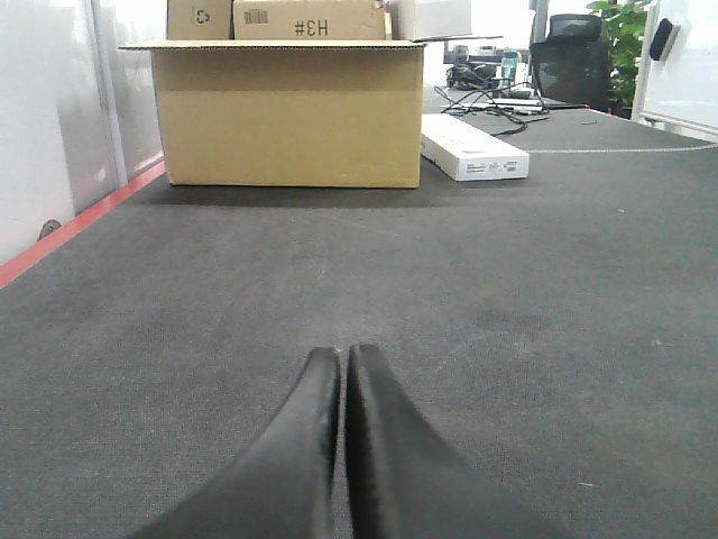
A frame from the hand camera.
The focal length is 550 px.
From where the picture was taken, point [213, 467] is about 34 centimeters away.
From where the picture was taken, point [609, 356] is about 46 centimeters away.
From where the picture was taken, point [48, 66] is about 82 centimeters away.
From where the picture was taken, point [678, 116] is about 154 centimeters away.
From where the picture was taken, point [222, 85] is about 92 centimeters away.
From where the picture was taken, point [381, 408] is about 9 centimeters away.
